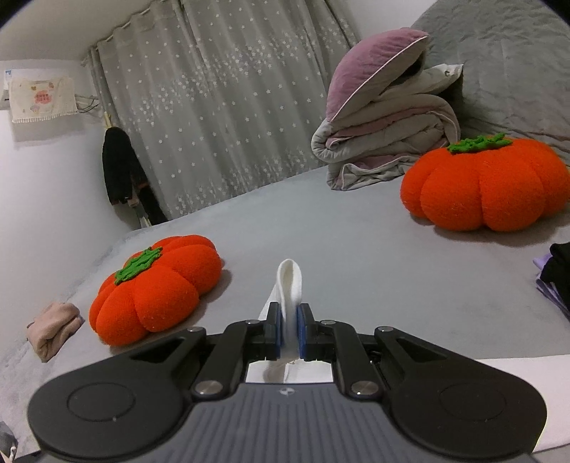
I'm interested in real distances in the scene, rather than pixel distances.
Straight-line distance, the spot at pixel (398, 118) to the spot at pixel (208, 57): 198.9cm.
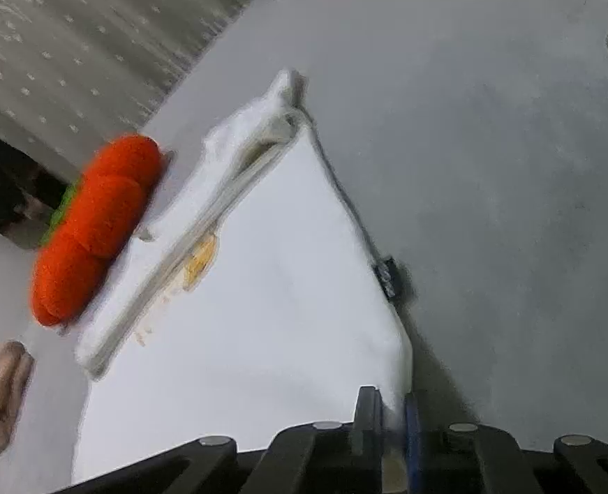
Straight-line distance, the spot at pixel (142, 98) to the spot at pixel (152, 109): 8.6cm.
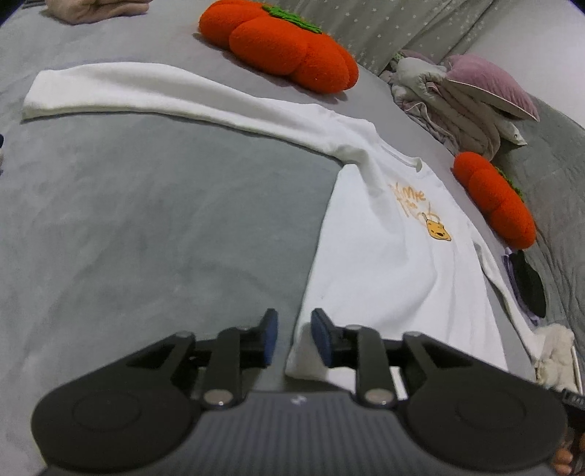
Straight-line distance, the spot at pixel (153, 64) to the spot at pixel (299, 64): 28.2cm.
